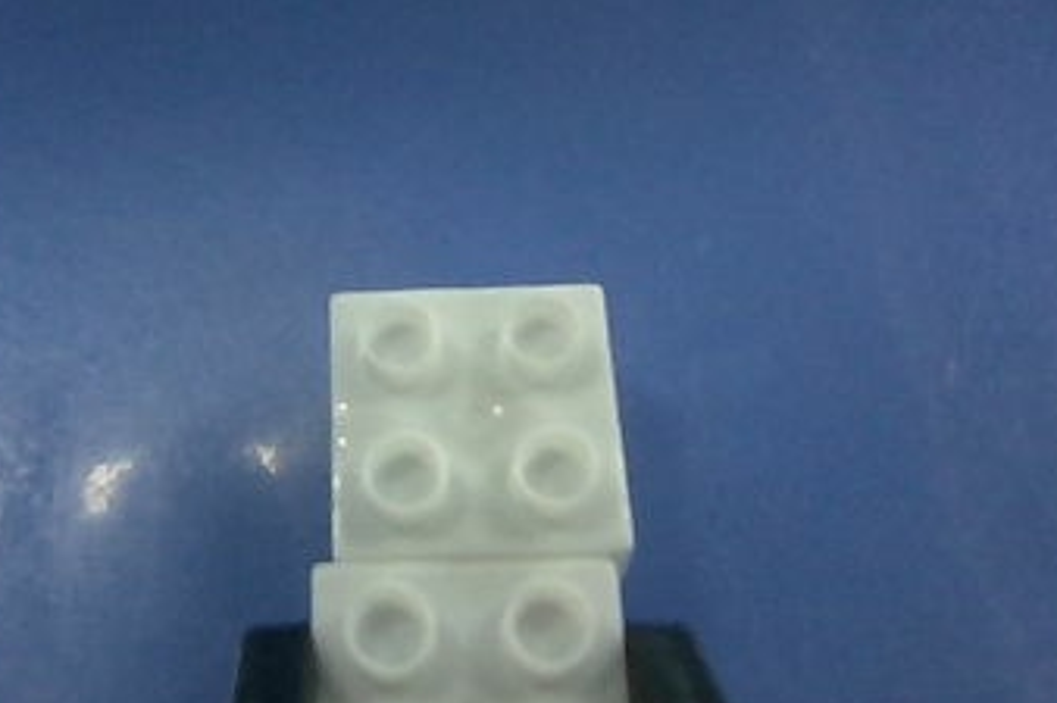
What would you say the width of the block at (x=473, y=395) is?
3.1 cm
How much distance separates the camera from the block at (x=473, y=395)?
15.9 cm
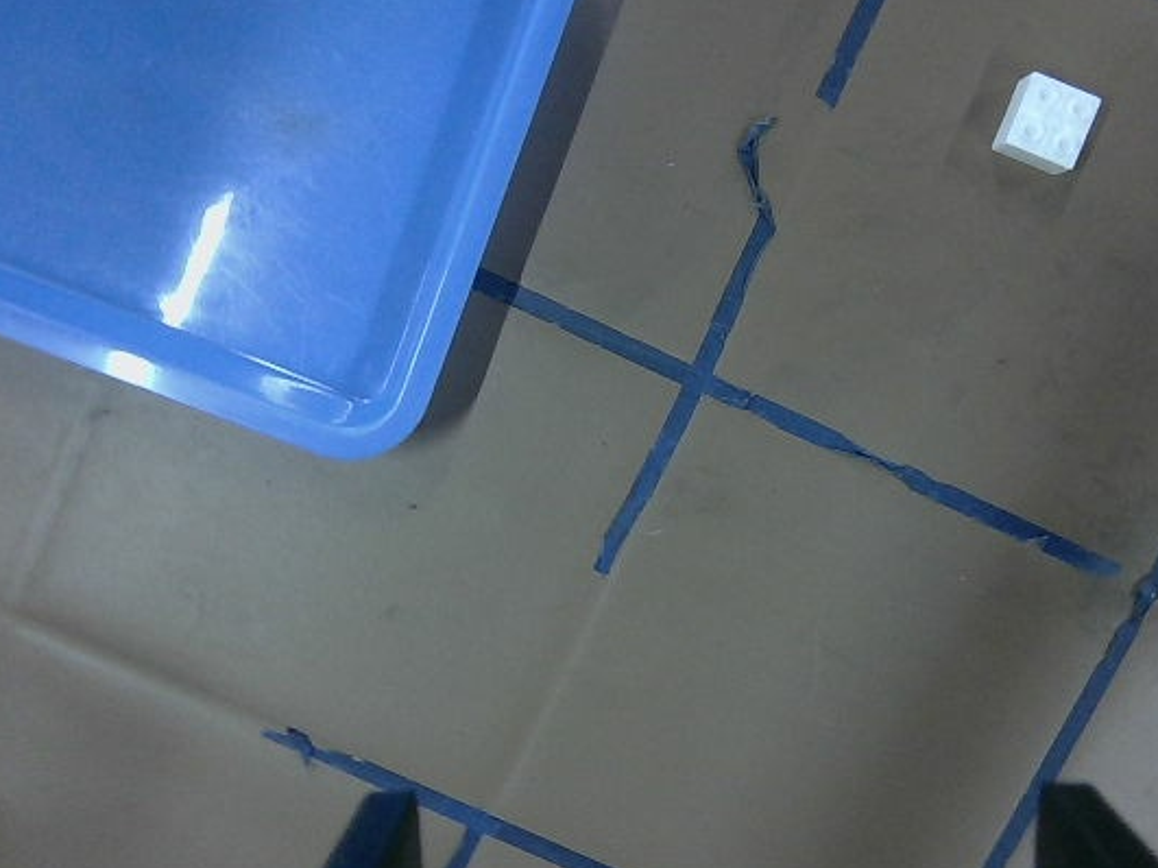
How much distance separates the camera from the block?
43.1 cm
